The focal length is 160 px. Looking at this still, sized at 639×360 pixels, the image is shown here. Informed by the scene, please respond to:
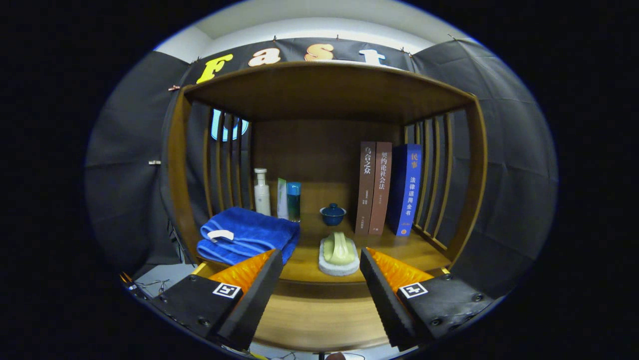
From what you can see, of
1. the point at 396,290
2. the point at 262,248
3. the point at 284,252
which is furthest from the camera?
the point at 284,252

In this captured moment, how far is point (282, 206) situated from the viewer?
0.464m

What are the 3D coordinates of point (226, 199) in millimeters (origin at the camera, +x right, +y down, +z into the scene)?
(-274, 41, 403)

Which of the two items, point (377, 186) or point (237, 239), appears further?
point (377, 186)

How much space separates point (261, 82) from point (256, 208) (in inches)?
14.78

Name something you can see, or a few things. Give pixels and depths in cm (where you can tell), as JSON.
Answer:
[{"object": "folded blue towel", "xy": [247, 235], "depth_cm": 27.0}, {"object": "teal bottle", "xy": [294, 201], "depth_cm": 44.2}, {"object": "worktop", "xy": [319, 320]}, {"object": "white bottle", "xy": [262, 192], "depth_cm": 43.6}, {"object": "scrub brush", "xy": [338, 255], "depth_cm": 25.6}, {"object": "small dark blue lidded cup", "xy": [333, 213], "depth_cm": 44.4}]

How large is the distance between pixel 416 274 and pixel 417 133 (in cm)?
46.9

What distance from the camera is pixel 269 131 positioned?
519 mm

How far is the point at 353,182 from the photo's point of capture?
54.3 cm

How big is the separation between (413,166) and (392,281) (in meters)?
0.345

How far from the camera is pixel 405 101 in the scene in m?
0.271

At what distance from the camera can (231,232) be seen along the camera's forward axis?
0.894ft

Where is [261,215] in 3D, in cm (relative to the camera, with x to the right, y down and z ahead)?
(-14.3, 7.7, 35.5)

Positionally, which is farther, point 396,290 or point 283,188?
point 283,188

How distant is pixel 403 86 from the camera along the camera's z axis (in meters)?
0.204

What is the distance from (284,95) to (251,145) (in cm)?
29.0

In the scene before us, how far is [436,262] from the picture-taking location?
24.3 centimetres

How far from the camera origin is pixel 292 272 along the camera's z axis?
250 mm
